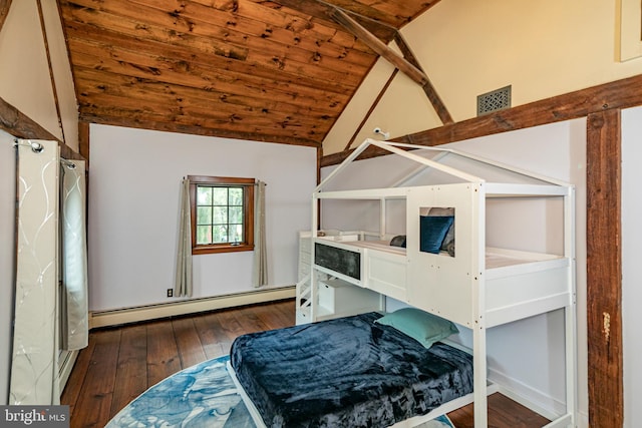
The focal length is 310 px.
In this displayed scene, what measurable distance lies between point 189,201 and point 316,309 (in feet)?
7.62

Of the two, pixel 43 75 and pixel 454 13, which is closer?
pixel 43 75

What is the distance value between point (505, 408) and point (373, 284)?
135cm

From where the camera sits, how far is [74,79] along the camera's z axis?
3.39 m

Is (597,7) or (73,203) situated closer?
(597,7)

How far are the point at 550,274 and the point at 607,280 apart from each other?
0.32 metres

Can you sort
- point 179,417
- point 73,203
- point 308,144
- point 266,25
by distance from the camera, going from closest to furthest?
point 179,417 < point 73,203 < point 266,25 < point 308,144

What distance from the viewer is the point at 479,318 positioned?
5.56 feet

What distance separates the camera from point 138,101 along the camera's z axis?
12.6ft

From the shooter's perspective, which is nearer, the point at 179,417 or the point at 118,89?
the point at 179,417

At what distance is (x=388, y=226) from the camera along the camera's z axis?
385cm

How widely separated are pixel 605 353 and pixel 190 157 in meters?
4.67

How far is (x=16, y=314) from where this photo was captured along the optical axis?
1.88m

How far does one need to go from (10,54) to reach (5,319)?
1547 mm

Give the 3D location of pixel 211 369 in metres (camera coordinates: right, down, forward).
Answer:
(-1.02, 1.44, 2.92)

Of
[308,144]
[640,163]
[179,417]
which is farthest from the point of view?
[308,144]

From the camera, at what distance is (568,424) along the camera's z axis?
2.08 m

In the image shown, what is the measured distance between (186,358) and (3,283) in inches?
70.3

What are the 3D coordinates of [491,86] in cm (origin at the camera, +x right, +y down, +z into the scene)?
(143, -107, 266)

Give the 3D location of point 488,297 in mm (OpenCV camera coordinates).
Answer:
(934, 466, 1762)

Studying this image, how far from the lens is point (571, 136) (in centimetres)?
215

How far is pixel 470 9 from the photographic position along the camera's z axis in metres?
2.78

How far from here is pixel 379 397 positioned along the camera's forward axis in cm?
183
